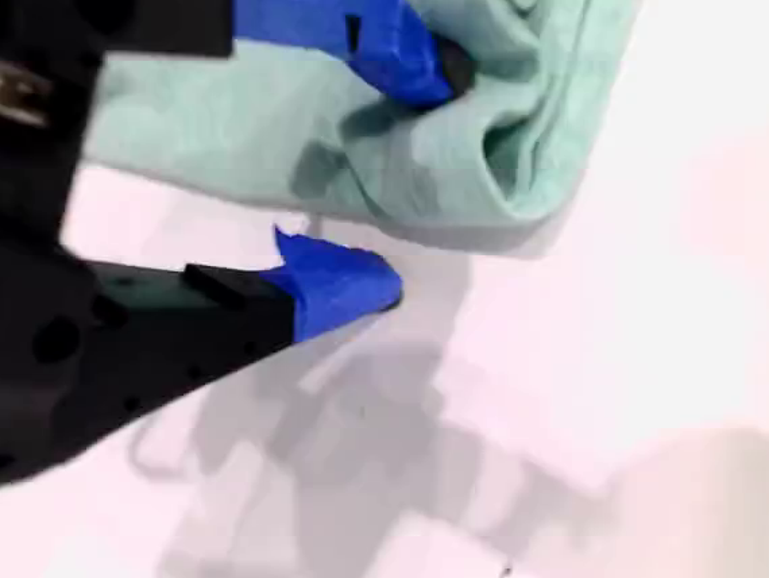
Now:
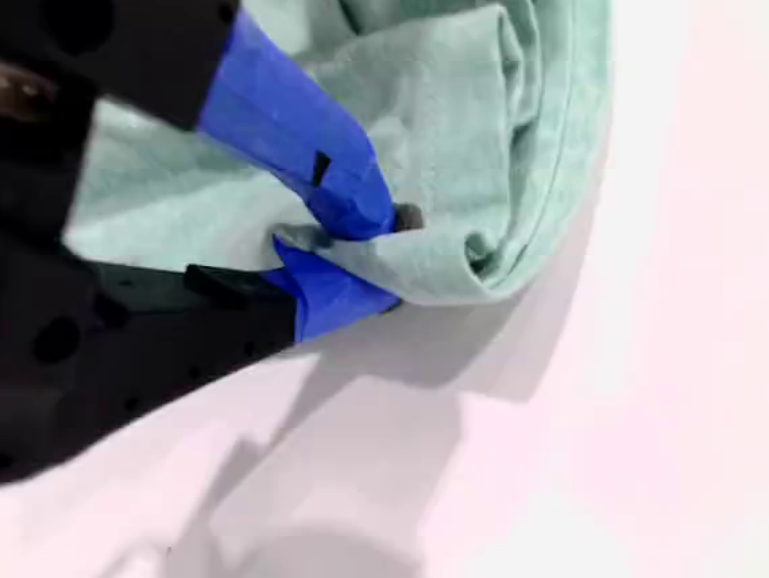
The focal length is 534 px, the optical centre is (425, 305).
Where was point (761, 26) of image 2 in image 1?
out of view
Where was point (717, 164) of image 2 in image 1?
out of view
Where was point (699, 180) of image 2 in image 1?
out of view
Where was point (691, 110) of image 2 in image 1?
out of view
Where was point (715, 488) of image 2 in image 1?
out of view
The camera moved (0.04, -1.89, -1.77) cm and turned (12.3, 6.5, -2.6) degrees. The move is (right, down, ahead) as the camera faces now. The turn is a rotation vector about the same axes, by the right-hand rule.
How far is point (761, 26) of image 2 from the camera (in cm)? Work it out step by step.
Match in image 1: out of view, so can't triangulate
Depth ≈ 11.8 cm
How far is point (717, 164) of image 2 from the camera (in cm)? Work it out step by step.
Match in image 1: out of view, so can't triangulate
Depth ≈ 11.5 cm
